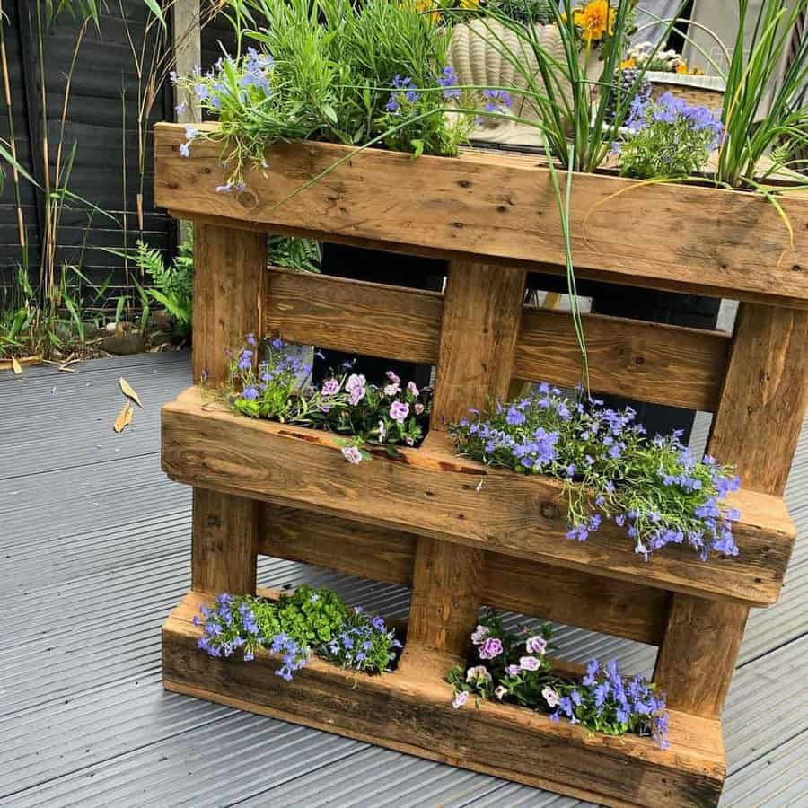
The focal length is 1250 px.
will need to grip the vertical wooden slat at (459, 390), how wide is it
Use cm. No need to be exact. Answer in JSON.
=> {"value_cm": 10}
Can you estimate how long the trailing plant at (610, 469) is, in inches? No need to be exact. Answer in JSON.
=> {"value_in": 13}
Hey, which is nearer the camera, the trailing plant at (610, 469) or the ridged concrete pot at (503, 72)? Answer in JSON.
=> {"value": "trailing plant"}
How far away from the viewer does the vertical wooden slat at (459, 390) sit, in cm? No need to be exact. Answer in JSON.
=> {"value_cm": 161}
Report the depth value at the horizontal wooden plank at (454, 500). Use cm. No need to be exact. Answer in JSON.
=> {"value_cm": 157}
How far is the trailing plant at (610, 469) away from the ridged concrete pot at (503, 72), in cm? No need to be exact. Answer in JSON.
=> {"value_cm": 67}
